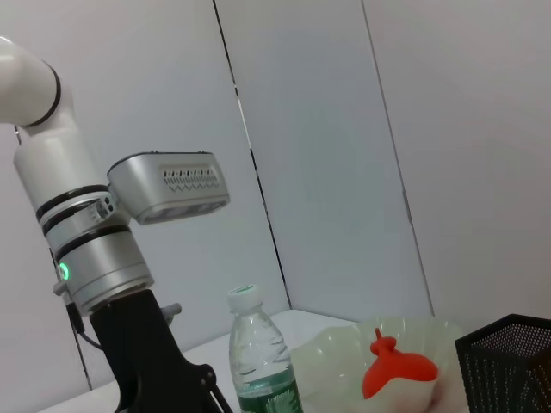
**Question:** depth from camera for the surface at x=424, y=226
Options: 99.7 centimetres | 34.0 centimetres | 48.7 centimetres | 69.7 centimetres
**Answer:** 69.7 centimetres

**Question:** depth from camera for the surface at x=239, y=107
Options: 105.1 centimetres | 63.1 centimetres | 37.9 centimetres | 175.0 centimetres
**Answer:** 105.1 centimetres

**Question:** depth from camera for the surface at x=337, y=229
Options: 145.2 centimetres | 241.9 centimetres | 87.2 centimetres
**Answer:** 87.2 centimetres

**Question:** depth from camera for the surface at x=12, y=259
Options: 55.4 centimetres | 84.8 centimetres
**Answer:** 84.8 centimetres

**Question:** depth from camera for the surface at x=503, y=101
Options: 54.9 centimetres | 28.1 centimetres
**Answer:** 54.9 centimetres

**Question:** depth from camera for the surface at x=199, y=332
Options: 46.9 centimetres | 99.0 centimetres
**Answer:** 99.0 centimetres

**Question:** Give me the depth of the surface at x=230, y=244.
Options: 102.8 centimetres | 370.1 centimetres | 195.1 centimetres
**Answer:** 102.8 centimetres

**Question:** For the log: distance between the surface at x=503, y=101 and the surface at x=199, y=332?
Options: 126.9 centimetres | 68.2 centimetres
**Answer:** 68.2 centimetres

